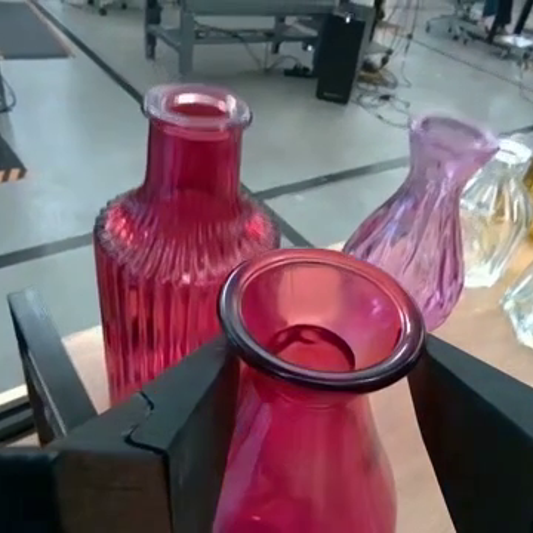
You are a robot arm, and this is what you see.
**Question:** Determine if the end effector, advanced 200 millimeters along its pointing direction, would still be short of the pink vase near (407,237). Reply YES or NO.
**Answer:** NO

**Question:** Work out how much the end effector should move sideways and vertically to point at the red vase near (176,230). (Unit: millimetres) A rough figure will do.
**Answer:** left 42, up 20

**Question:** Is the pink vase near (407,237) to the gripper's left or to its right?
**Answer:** right

